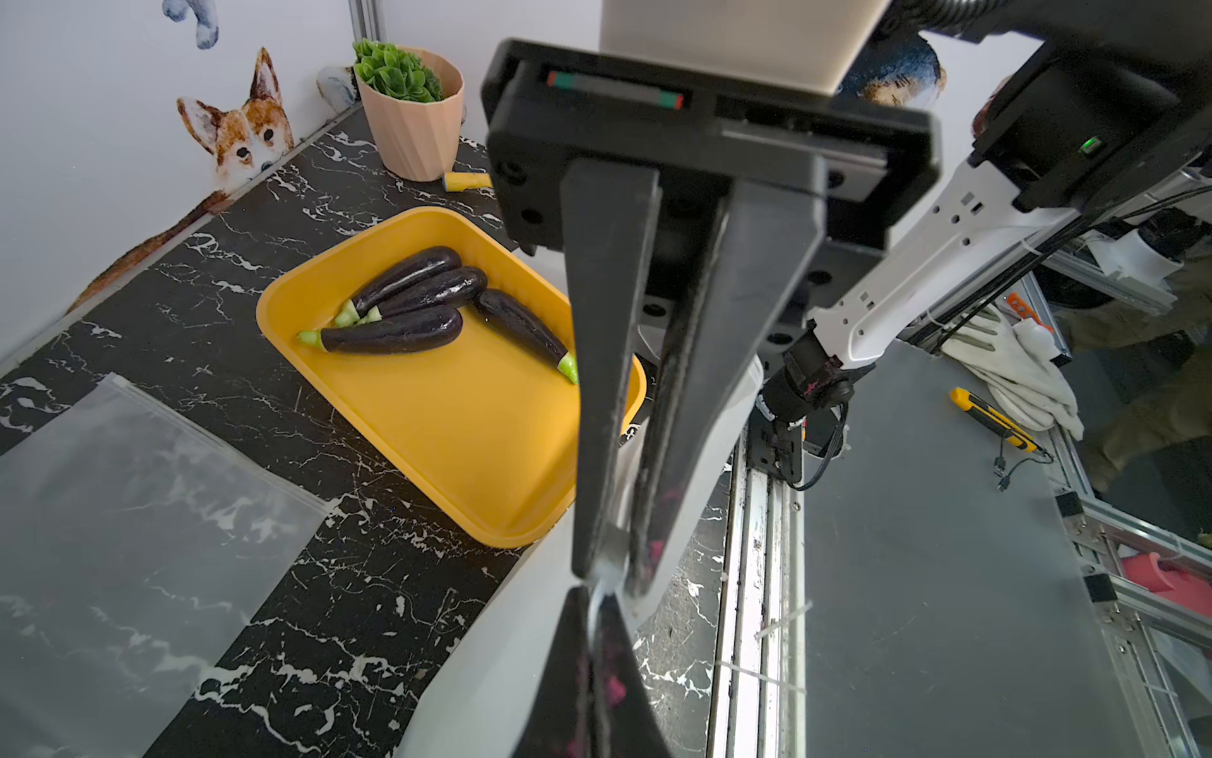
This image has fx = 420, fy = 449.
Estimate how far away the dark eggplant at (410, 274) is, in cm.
47.2
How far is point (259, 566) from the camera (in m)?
0.357
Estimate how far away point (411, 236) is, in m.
0.511
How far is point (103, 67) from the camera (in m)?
0.391
